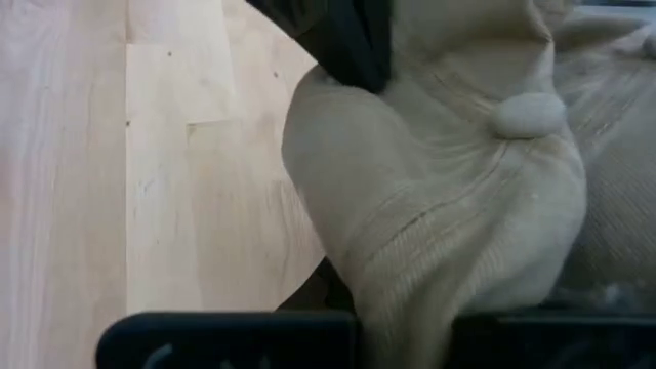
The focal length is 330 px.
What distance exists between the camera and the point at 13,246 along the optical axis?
224 mm

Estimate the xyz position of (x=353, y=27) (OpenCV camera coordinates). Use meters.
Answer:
(0.007, -0.054, 0.111)

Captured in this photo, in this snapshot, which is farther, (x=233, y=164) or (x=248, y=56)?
(x=248, y=56)

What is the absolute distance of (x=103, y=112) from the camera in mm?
280

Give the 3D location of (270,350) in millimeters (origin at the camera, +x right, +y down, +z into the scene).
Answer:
(-7, 18, 36)

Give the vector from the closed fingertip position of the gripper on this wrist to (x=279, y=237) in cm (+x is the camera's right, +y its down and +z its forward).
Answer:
(-5.1, 2.0, 15.2)

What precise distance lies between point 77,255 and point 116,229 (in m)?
0.029

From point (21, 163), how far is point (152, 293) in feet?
0.477

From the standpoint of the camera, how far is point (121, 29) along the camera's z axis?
32.5cm

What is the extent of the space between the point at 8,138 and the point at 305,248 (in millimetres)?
245

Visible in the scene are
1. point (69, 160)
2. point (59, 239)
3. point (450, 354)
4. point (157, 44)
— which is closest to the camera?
point (450, 354)

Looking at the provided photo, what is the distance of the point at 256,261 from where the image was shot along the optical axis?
25.0 centimetres

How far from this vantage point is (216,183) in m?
0.271

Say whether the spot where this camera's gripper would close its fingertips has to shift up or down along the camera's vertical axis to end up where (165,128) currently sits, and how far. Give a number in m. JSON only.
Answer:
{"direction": "up", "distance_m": 0.069}

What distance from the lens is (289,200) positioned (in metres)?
0.276

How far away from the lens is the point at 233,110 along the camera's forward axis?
306 millimetres

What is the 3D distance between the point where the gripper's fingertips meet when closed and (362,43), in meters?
0.068

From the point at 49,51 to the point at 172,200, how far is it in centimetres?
19.0

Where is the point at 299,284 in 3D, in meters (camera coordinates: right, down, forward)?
(-0.023, 0.072, 0.249)

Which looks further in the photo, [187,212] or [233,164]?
[233,164]

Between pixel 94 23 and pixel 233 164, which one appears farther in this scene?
pixel 94 23

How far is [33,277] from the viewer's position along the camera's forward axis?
0.218 m

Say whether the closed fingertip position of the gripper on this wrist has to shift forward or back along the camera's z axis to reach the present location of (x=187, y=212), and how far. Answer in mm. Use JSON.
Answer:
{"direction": "forward", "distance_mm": 147}

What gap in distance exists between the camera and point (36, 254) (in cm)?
22.4

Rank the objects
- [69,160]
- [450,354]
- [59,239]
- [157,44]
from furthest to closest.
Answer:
[157,44]
[69,160]
[59,239]
[450,354]

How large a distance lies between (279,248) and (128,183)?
128mm

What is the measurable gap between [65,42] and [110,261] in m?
0.221
